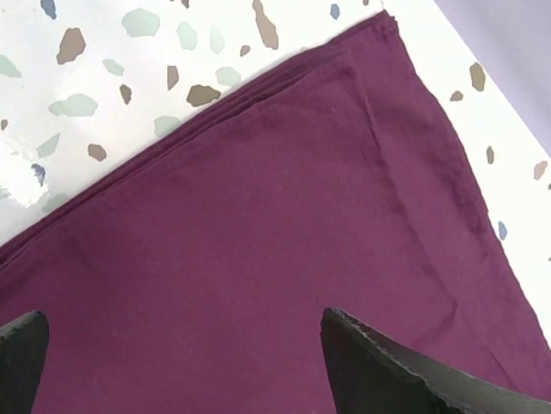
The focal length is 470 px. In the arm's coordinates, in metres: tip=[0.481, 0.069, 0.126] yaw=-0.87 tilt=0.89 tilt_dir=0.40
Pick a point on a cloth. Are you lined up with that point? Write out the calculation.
Cloth: pixel (320, 189)
Spot straight below the gripper: (123, 284)
Gap right in the image ≈ 0.122 m
Gap up in the image ≈ 0.055 m
Image right, in the arm's axes = (cos(yaw), sin(yaw)) = (cos(-0.87), sin(-0.87)) = (0.645, -0.764)
Image up, in the arm's axes = (-sin(yaw), cos(yaw)) = (0.764, 0.645)
Move = gap right · image right + gap up · image up = 0.122 · (0.645, -0.764) + 0.055 · (0.764, 0.645) = (0.121, -0.058) m
New position = tip + move = (0.481, 0.069) + (0.121, -0.058) = (0.602, 0.011) m
Length of the move = √(0.121² + (-0.058)²) = 0.134 m
Lined up (within 0.02 m)? 0.134 ≥ 0.02, so no
